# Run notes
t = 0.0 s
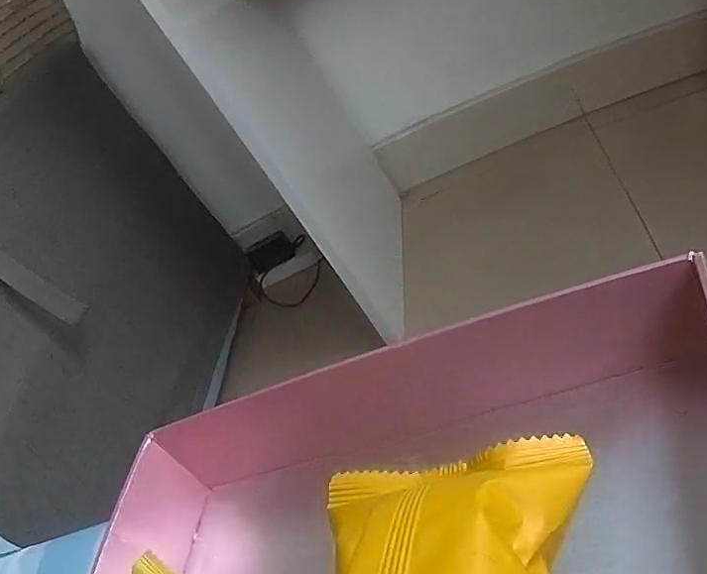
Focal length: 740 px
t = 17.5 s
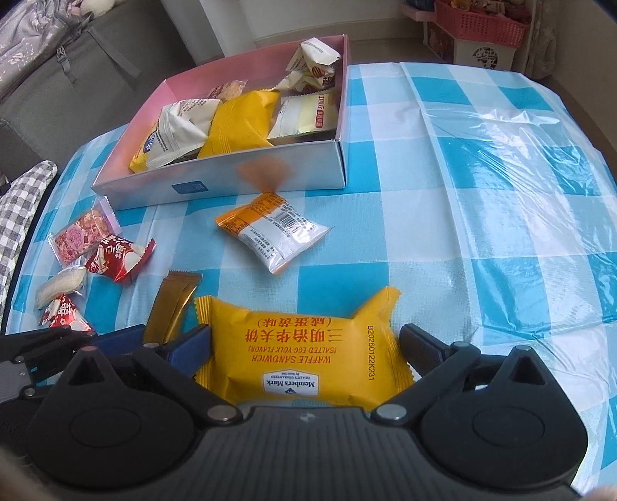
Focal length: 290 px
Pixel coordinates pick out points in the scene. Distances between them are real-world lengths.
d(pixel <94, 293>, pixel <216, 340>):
19.1 centimetres
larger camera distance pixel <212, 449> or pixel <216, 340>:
Pixel <216, 340>
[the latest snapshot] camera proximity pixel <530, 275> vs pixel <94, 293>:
Pixel <530, 275>
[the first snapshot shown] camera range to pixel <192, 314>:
98.3 centimetres
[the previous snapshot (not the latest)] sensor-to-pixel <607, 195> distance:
92.5 centimetres
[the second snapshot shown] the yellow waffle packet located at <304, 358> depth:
11.3 centimetres
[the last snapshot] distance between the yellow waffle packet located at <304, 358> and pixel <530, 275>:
15.3 centimetres
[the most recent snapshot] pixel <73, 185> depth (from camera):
32.2 centimetres
